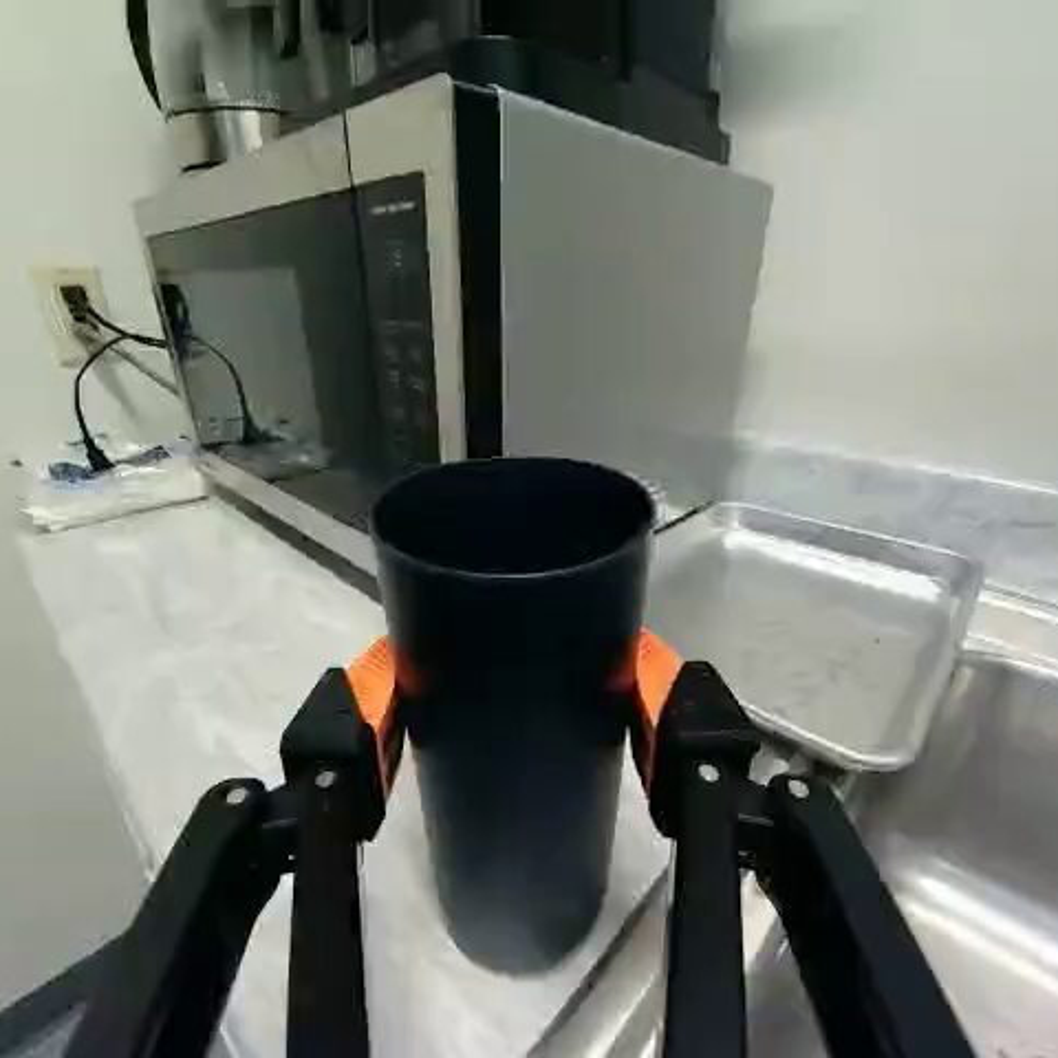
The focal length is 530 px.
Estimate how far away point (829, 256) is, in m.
0.501
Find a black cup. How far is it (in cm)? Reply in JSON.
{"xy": [523, 750], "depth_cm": 13.3}
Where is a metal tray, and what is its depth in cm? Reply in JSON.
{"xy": [814, 618], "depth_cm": 43.2}
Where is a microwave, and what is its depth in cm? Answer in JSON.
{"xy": [616, 285], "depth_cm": 34.2}
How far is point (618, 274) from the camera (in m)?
0.340
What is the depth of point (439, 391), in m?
0.293
